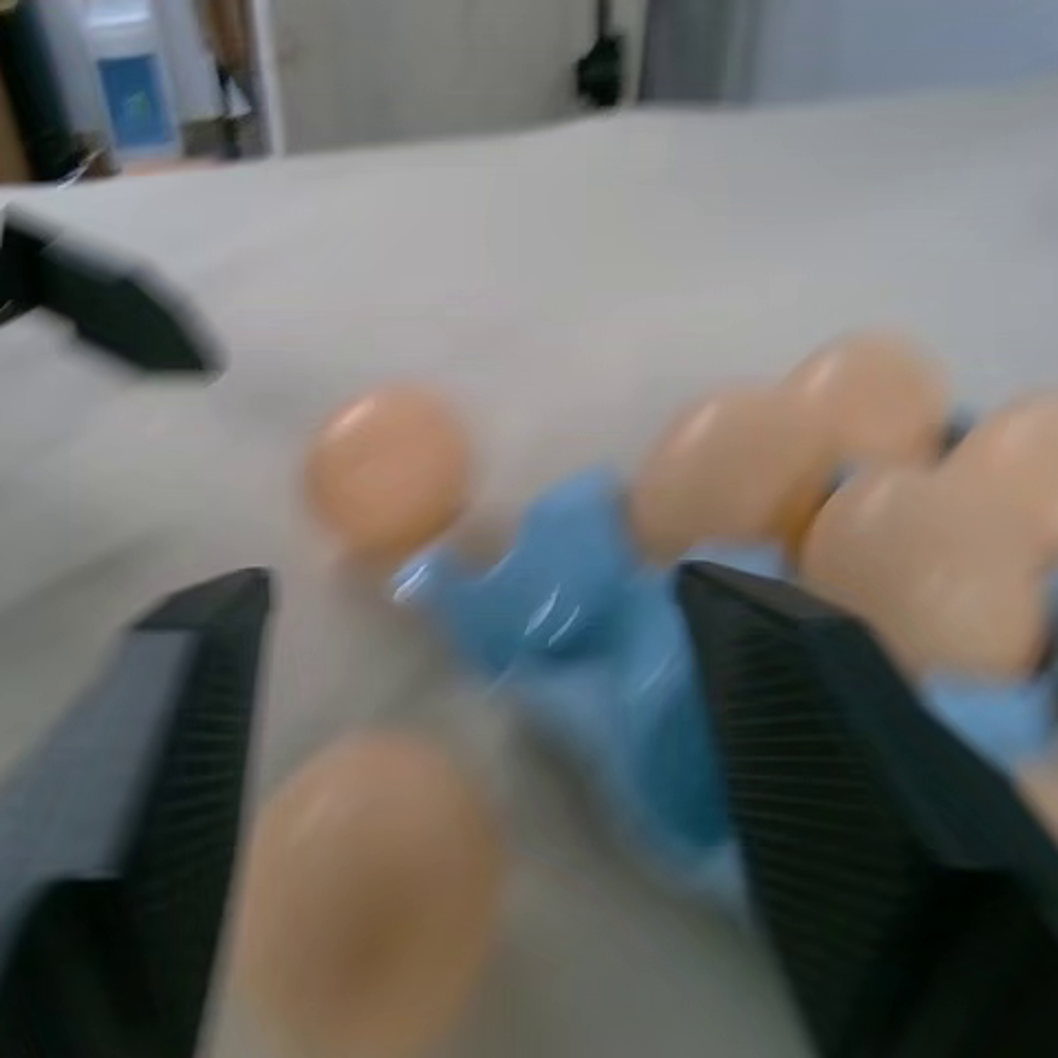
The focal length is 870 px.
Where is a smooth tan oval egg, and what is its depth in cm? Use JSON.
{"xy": [918, 552], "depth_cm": 15.7}
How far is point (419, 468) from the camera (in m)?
0.222
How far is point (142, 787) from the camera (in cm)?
6.1
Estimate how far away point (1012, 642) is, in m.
0.146
